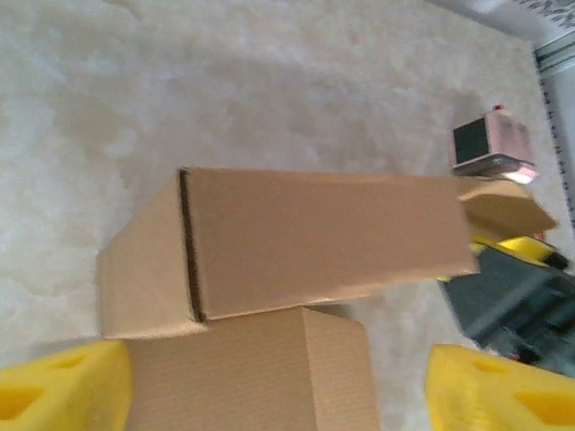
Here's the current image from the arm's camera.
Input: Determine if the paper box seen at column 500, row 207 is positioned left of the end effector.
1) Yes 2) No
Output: 2
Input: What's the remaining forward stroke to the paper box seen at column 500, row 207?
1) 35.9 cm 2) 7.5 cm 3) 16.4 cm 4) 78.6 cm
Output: 3
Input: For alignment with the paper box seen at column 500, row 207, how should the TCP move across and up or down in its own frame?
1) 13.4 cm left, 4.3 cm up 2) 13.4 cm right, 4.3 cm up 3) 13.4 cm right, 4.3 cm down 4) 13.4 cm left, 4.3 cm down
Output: 3
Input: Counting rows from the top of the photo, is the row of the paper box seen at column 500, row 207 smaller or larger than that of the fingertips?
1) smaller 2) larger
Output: 1
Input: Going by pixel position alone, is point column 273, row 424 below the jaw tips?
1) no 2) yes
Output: 2
